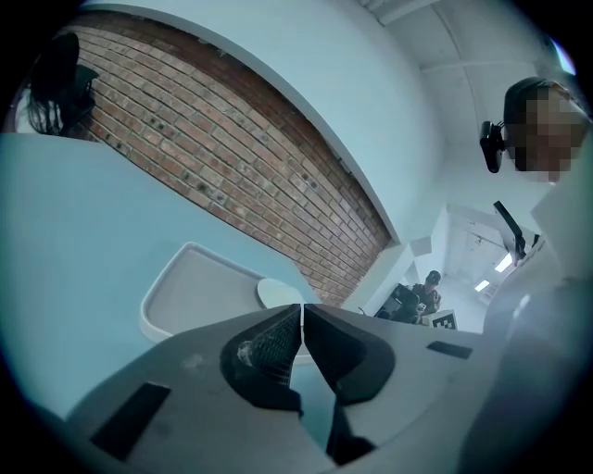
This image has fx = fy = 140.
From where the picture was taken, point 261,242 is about 77.5 cm away.
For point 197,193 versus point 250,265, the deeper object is point 197,193.
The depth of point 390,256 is 125.1 cm.
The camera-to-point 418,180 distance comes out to 101.5 cm.
